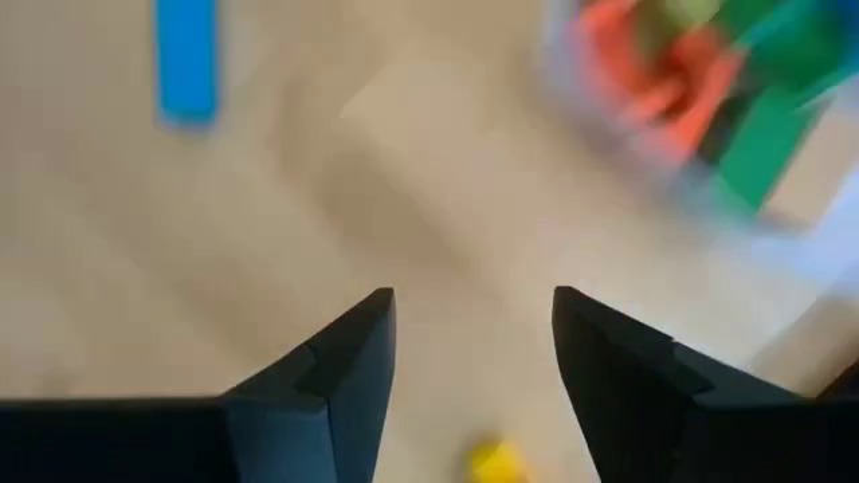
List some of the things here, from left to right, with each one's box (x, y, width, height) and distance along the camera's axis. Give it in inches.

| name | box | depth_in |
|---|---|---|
| blue block | [154, 0, 66, 127] | 8.7 |
| clear plastic container | [541, 0, 318, 297] | 9.6 |
| orange plastic toy | [578, 0, 164, 161] | 8.1 |
| green block | [714, 87, 102, 125] | 8.1 |
| green block | [714, 0, 138, 105] | 8.1 |
| beige wooden block | [765, 98, 94, 130] | 8.4 |

